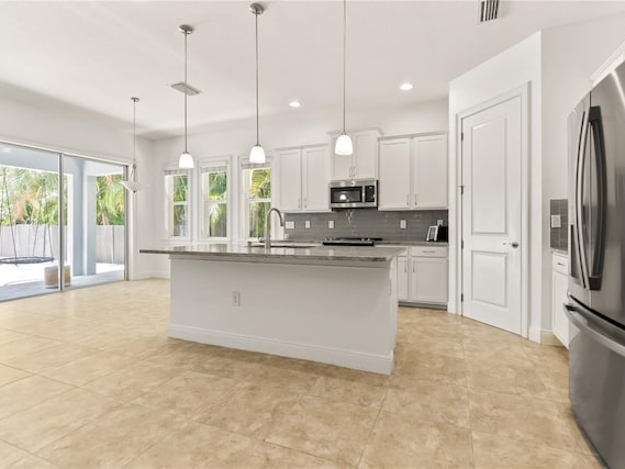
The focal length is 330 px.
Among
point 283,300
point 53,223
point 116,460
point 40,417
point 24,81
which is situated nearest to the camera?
point 116,460

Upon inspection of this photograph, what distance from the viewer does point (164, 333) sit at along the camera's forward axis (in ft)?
11.5

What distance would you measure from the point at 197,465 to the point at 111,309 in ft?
12.1

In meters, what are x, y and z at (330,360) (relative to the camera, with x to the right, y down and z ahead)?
(0.14, 1.00, 2.64)

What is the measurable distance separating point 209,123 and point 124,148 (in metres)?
1.95

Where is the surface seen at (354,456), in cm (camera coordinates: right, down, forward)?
(20, 107, 160)

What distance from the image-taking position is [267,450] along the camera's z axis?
1.65 meters

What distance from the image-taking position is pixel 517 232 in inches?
129

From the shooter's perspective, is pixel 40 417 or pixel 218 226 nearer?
pixel 40 417

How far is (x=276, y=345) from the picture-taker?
9.38 feet

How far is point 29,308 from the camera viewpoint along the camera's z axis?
15.3 feet

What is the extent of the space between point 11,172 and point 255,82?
4024mm

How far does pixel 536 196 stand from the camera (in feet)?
10.2

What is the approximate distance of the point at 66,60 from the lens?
378 centimetres

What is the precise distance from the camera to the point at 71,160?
6057mm

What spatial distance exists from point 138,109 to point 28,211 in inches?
92.7

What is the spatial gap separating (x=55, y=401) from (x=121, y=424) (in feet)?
2.04

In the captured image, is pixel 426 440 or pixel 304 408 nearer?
pixel 426 440

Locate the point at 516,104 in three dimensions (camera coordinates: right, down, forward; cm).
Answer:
(206, -130, 328)

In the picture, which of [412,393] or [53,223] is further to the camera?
[53,223]

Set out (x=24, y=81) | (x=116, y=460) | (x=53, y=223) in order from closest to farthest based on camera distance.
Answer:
(x=116, y=460) → (x=24, y=81) → (x=53, y=223)

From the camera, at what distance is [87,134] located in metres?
5.96

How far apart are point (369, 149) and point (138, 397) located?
13.4ft
